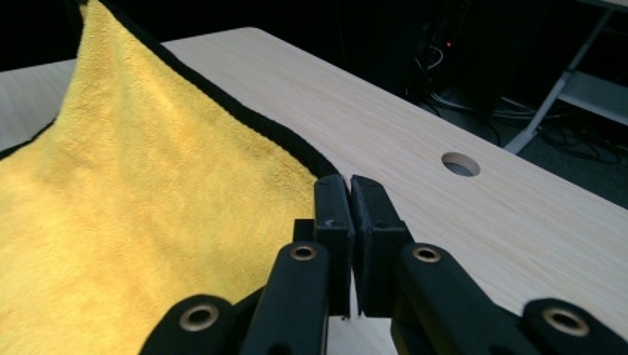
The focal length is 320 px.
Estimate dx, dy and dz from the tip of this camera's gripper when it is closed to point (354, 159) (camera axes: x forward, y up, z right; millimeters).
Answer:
(287, 29, 42)

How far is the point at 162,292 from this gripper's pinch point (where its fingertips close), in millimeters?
173

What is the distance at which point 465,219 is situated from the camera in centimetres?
34.3

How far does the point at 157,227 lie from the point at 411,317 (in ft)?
0.736

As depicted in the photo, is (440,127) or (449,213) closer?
(449,213)

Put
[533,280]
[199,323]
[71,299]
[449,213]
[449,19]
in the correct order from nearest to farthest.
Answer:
1. [199,323]
2. [71,299]
3. [533,280]
4. [449,213]
5. [449,19]

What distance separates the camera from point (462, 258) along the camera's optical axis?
0.998 feet

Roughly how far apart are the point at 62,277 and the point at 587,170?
216.7cm

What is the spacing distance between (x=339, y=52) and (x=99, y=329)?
64.90 inches

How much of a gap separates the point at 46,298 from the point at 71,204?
0.076m

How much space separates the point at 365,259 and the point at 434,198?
30.9 cm

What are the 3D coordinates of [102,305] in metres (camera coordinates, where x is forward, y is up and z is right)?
(0.221, -0.089, -0.145)

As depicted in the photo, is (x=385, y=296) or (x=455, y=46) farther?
(x=455, y=46)

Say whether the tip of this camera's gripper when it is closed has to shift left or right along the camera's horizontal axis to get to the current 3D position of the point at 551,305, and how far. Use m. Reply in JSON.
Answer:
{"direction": "right", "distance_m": 0.035}

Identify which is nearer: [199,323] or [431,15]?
[199,323]

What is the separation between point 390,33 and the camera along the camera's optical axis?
1.526 metres

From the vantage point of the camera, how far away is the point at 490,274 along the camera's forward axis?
29.5 centimetres

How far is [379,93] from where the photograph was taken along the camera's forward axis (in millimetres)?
538

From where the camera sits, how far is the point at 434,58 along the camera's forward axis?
191.8cm

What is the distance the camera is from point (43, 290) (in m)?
0.224

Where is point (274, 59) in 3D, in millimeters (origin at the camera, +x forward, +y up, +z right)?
(593, 217, -71)

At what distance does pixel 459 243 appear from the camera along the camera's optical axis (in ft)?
1.039

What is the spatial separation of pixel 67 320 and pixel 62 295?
0.77 inches

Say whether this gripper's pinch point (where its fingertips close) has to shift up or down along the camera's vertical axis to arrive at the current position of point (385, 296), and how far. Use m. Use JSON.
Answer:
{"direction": "down", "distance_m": 0.022}

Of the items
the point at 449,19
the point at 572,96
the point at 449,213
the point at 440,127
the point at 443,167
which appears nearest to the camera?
the point at 449,213

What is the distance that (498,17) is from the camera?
62.09 inches

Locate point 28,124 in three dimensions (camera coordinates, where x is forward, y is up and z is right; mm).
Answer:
(381, 62, -339)
